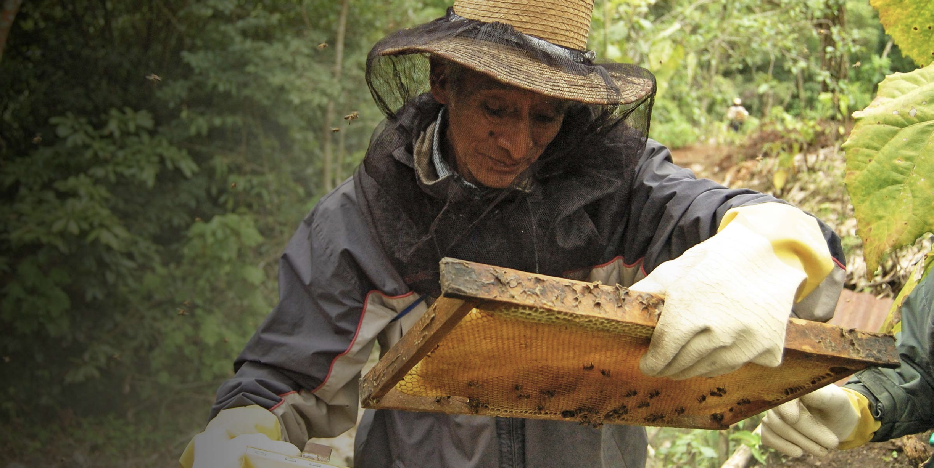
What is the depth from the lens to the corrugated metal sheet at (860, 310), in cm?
317.0
